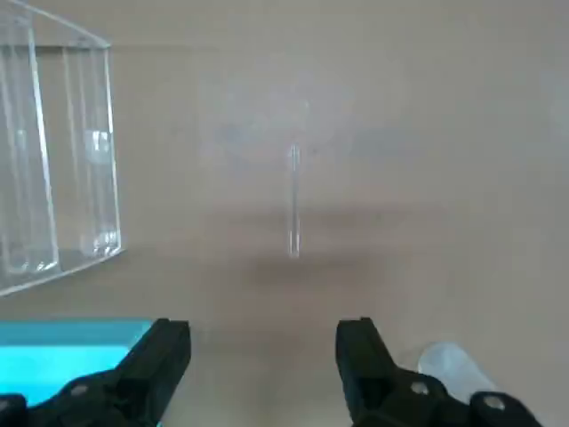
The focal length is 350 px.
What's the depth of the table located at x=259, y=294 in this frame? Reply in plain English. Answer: 57.2 cm, roughly.
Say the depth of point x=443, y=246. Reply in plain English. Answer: 56.0 cm or so.
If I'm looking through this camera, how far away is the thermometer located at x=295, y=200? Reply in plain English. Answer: The camera is 54.5 cm from the thermometer located at x=295, y=200.
